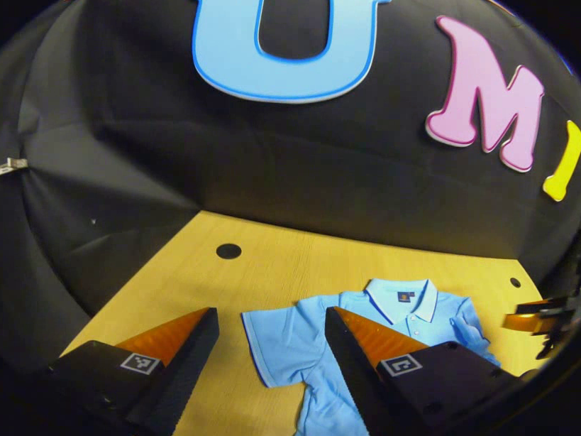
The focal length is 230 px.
Say the depth of the surface at (311, 64). In m, please. Leave out the unit.
0.259
distance from camera to the surface at (275, 239) in m? Leave out the unit.
0.541
camera to the light blue polo shirt at (311, 353) distance pls
In m, please. Leave out the unit.
0.272
Do you see a wooden table anywhere? Write 1 for yes and 0 for no.
1
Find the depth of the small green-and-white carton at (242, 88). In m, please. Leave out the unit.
no small green-and-white carton in this image
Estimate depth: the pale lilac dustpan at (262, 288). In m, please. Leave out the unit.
pale lilac dustpan not visible
